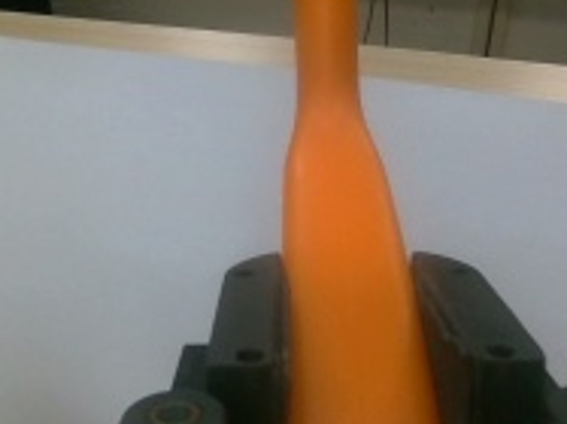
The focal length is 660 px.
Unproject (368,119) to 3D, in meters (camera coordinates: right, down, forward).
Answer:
(0.043, -0.046, 0.338)

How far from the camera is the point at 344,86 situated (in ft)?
0.41

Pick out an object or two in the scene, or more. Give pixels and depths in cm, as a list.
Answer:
- brush handle [344,361]: 8.5 cm

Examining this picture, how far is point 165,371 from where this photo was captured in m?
0.20

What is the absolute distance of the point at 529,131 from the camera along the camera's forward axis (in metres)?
0.32

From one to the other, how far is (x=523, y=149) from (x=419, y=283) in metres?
0.23

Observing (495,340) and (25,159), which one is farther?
(25,159)

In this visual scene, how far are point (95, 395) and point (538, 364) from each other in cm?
15.4

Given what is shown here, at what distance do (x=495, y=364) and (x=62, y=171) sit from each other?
0.878ft

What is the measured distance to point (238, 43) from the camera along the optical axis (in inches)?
19.10

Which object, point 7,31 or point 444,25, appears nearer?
point 7,31

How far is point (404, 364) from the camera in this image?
3.34 inches

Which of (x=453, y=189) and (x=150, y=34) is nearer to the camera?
(x=453, y=189)

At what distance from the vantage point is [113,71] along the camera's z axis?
397 millimetres

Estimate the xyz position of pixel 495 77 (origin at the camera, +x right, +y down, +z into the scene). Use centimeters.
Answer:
(13.5, -8.5, 42.4)

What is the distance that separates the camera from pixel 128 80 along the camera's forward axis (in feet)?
1.27

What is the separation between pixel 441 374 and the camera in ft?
0.27
